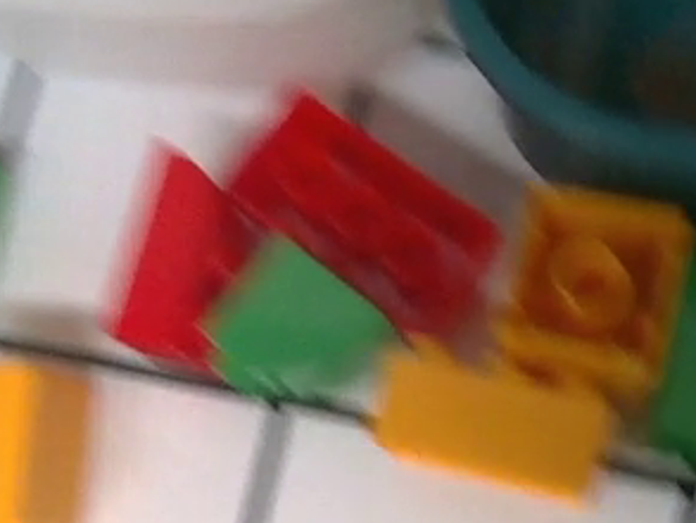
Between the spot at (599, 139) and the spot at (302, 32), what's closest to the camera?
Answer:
the spot at (599, 139)
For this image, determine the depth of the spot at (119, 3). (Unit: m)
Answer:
about 0.201 m
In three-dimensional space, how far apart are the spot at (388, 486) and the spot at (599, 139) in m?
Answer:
about 0.098 m
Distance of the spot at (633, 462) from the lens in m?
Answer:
about 0.211 m
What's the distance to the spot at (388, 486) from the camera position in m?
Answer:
about 0.221 m
